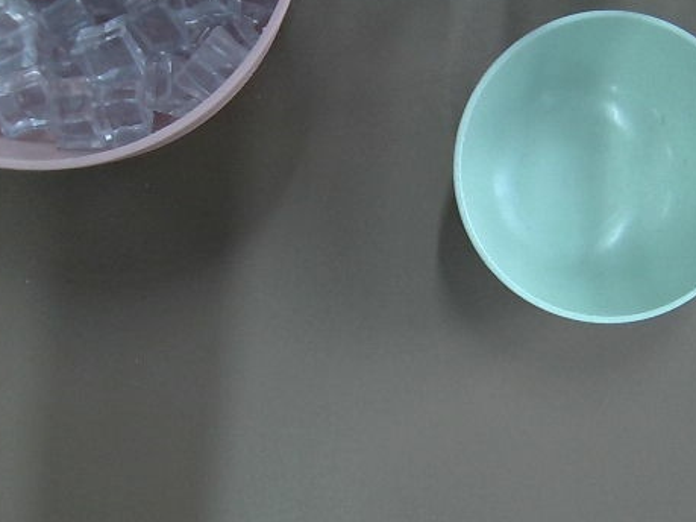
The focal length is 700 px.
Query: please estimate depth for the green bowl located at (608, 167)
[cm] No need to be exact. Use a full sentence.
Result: From the lens, the green bowl located at (608, 167) is about 35 cm away.
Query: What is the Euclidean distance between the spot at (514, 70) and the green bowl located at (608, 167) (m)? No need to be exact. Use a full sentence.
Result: The spot at (514, 70) and the green bowl located at (608, 167) are 0.08 m apart.
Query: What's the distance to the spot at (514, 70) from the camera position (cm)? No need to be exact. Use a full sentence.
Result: The z-distance from the camera to the spot at (514, 70) is 31 cm.
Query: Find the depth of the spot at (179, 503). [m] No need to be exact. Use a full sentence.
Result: The distance from the camera to the spot at (179, 503) is 0.35 m.
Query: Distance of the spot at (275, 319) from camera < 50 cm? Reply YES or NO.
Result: YES
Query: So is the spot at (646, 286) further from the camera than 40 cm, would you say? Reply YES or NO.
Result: NO
